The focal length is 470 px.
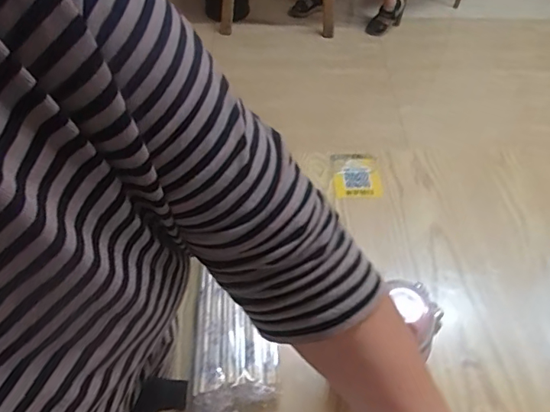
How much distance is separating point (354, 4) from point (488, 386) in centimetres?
246.1

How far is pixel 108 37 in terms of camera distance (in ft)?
0.652

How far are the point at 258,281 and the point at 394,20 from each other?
2.447 metres

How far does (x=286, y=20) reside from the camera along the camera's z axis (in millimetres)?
2575

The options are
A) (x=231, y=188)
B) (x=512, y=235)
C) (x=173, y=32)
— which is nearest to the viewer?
(x=173, y=32)

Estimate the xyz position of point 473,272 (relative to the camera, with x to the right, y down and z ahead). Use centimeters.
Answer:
(28.3, 9.5, 67.0)

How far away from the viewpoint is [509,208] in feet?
2.469

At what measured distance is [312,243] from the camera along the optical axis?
1.003ft

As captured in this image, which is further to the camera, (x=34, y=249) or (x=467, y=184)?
(x=467, y=184)

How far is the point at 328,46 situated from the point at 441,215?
1930 millimetres

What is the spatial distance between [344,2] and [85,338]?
2736mm

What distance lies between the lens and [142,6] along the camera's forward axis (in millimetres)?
212

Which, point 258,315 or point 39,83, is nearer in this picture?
point 39,83

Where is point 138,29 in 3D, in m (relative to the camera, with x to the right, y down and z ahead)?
(-0.061, -0.079, 0.211)

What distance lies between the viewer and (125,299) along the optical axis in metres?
0.258

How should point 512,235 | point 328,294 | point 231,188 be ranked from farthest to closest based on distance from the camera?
point 512,235 → point 328,294 → point 231,188

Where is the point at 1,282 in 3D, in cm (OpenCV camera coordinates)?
(-11.7, 3.3, 20.2)

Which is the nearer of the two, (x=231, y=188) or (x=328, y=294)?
(x=231, y=188)

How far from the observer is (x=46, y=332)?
22.9 centimetres

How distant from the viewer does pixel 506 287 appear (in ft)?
2.143

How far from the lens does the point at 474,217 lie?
72.5cm

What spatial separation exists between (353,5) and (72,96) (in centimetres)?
270.5

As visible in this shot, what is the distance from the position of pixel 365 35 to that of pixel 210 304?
231.2cm
